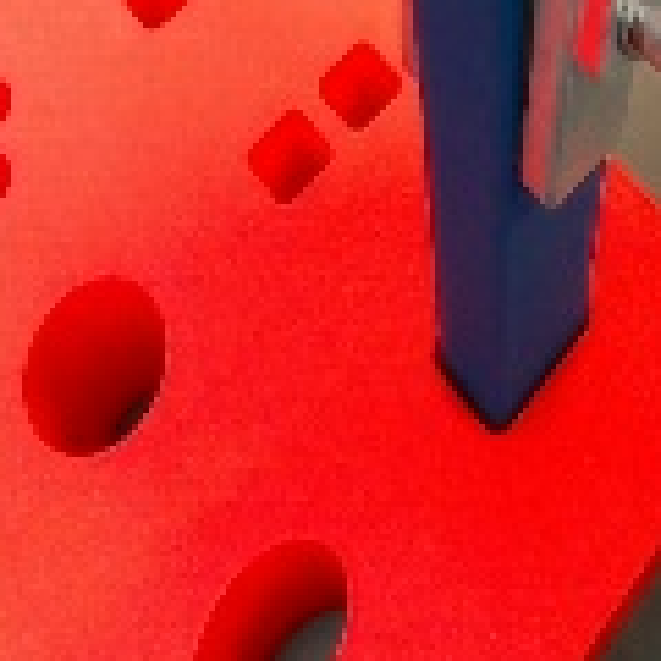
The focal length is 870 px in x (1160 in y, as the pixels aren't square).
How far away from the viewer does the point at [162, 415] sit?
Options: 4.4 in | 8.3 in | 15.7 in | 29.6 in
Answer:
8.3 in
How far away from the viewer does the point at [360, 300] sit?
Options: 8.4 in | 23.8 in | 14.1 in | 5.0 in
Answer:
8.4 in
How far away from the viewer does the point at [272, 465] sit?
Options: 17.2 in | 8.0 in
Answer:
8.0 in
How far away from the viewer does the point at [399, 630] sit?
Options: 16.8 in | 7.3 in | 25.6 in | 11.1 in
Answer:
7.3 in
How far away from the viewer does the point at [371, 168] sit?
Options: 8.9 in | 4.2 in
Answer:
8.9 in
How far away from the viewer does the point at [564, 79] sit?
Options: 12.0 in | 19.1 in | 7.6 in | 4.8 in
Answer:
4.8 in
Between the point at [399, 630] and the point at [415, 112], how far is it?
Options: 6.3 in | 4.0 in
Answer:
4.0 in
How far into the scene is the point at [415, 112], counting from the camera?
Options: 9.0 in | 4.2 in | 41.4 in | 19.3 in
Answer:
9.0 in
